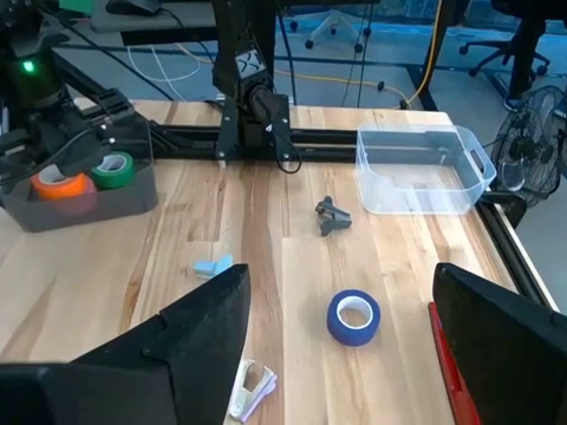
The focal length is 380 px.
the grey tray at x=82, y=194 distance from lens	0.556 meters.
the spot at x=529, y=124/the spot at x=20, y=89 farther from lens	The spot at x=529, y=124.
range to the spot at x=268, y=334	0.449 meters.
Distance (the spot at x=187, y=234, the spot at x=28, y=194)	0.250 meters.
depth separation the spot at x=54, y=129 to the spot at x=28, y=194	0.148 meters.
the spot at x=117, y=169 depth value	0.606 meters.
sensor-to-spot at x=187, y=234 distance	0.552 meters.
